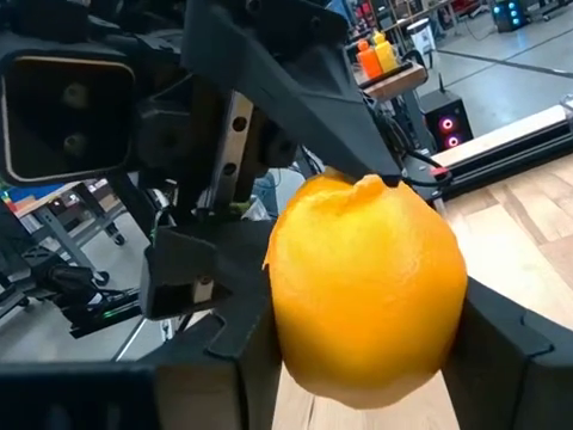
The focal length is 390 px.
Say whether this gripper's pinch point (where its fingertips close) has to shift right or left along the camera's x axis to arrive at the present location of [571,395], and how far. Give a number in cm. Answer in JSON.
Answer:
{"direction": "right", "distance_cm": 1.7}

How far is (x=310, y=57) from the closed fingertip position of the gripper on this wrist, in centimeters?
7.7

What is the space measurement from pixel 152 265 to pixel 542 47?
16.251 ft

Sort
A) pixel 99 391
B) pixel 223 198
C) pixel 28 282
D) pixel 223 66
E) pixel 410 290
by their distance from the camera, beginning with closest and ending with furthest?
pixel 99 391
pixel 410 290
pixel 223 66
pixel 223 198
pixel 28 282

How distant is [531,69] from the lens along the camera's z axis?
11.479 ft

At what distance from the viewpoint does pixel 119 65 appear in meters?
0.138

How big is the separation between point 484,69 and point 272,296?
5.036 metres

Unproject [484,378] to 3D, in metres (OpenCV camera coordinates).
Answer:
(0.038, 0.031, 0.070)

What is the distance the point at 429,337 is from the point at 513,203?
44.4 centimetres

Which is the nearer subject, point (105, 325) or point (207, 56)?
point (207, 56)

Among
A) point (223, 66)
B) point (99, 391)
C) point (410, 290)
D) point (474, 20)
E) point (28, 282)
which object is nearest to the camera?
point (99, 391)

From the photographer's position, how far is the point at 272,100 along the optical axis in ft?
0.385

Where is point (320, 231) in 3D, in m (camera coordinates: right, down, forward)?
(0.008, 0.004, 0.086)

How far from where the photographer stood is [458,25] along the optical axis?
5.666 m

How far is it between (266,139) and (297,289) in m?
0.096

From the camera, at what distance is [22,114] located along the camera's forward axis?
0.128m

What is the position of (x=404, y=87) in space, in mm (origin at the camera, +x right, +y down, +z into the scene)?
(485, -524, 1557)

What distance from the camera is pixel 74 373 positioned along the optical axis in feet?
0.120

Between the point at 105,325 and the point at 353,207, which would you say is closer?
the point at 353,207

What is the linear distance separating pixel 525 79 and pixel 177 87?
4.082 m

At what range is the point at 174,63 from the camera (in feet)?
0.488

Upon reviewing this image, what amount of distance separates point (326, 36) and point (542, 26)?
19.037ft

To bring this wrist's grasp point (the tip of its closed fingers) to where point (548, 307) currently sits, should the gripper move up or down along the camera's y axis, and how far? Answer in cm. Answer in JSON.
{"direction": "down", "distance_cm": 5.8}

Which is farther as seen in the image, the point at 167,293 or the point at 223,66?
the point at 167,293

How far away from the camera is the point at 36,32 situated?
131 mm

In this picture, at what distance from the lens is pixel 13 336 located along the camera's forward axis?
151.79 inches

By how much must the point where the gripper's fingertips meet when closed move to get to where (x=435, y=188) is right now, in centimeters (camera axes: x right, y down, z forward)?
(18.9, -5.6, 42.2)
